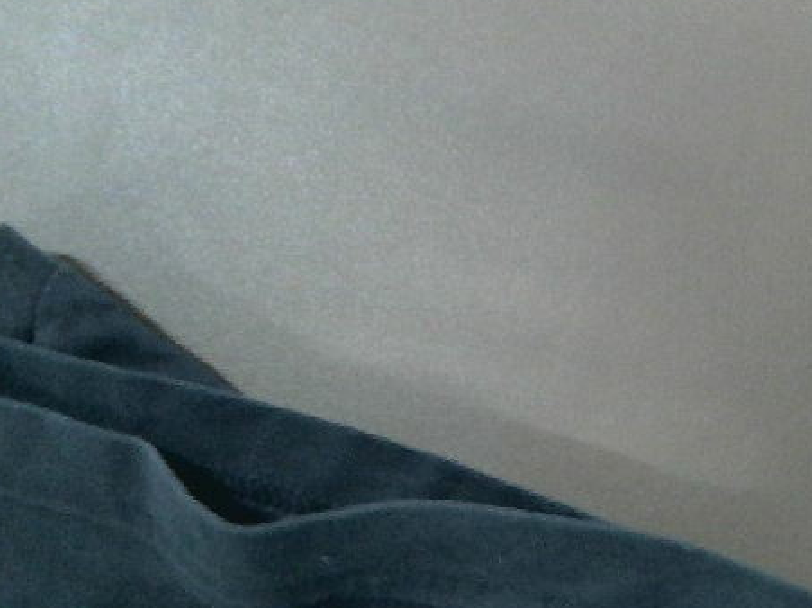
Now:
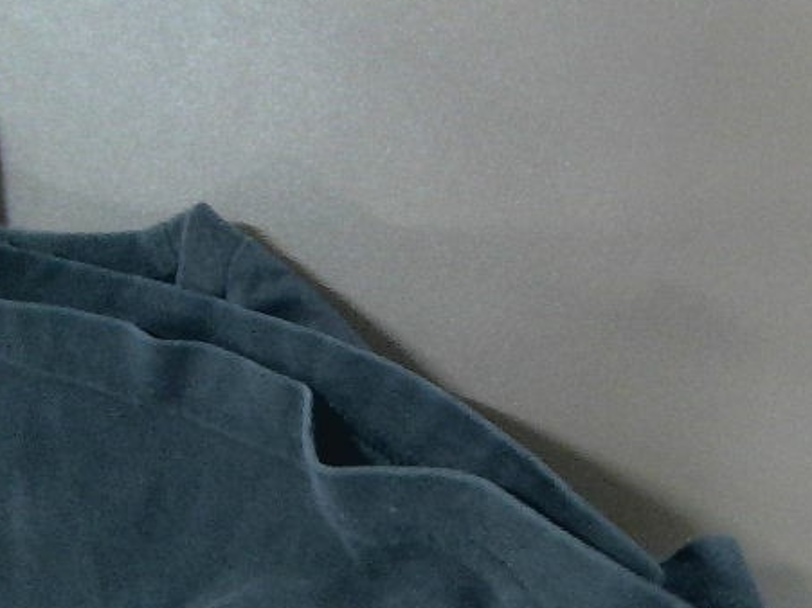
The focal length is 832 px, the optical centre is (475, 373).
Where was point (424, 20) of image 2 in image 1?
[297, 15]
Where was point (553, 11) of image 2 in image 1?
[449, 2]
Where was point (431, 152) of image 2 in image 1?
[300, 169]
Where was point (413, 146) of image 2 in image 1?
[279, 162]
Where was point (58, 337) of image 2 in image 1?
out of view
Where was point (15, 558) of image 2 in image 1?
out of view
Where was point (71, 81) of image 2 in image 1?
out of view
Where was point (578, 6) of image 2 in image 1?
out of view
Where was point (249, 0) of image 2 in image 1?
out of view
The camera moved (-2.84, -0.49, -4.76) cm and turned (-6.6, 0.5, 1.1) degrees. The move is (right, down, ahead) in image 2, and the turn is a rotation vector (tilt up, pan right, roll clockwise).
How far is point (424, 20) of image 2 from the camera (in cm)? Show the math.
Same point in image 1: (297, 15)
Lens distortion: small
Without the rotation = (297, 15) rotated by (6.6, -0.5, -1.1) degrees = (270, -102)
Shift in x = 270 − 424 = -154 px
Pixels from centre = 270 − 475 = -205 px
Depth = (focal length × move right − pixels from centre × move ahead) ÷ shift = (832 × (-2.84) − (-205) × (-4.76)) ÷ (-154) = (-2362.88 − 975.8) ÷ (-154) = -3338.68 ÷ (-154) = 21.7 cm
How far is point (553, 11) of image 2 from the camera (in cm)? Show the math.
Same point in image 1: (449, 2)
Lens distortion: small
Without the rotation = (449, 2) rotated by (6.6, -0.5, -1.1) degrees = (431, -119)
Shift in y = -119 − 11 = -130 px
Pixels from centre = -119 − 373 = -492 px
Depth = (focal length × move down − pixels from centre × move ahead) ÷ shift = (832 × (-0.49) − (-492) × (-4.76)) ÷ (-130) = (-407.68 − 2341.92) ÷ (-130) = -2749.6 ÷ (-130) = 21.2 cm
